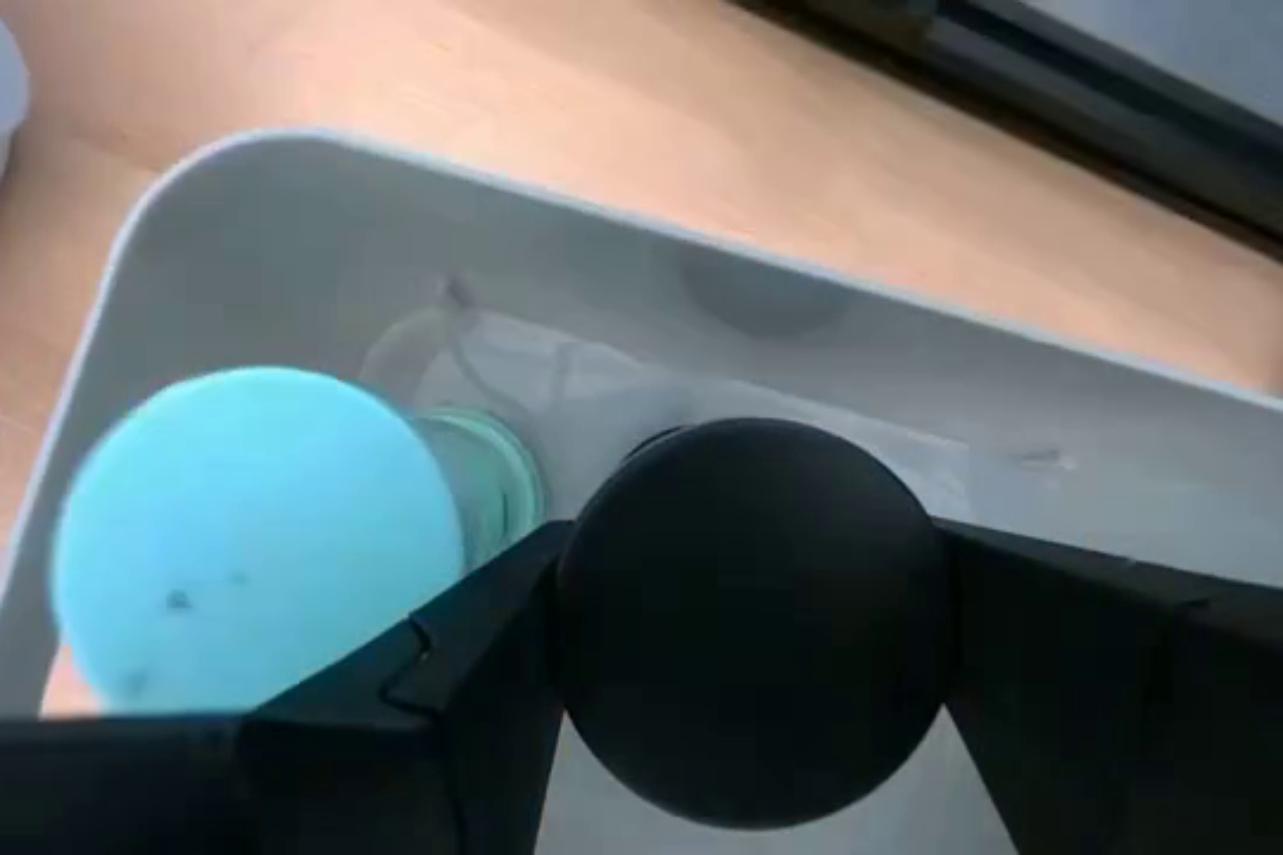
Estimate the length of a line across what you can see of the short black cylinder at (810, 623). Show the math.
Physical size ≈ 4.5 cm
Opposite edges: (554, 623), (951, 623)
Size in the image = 951 − 554 = 397 px
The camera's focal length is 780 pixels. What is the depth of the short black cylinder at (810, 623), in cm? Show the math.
Distance from the camera = focal length × physical size ÷ size in the image = 780 × 4.5 ÷ 397 = 8.8 cm
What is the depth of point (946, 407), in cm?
18.1
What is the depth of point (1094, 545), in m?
0.185
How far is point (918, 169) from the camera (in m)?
0.196
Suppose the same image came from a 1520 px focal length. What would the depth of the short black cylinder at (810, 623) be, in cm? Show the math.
Distance from the camera = focal length × physical size ÷ size in the image = 1520 × 4.5 ÷ 397 = 17.2 cm
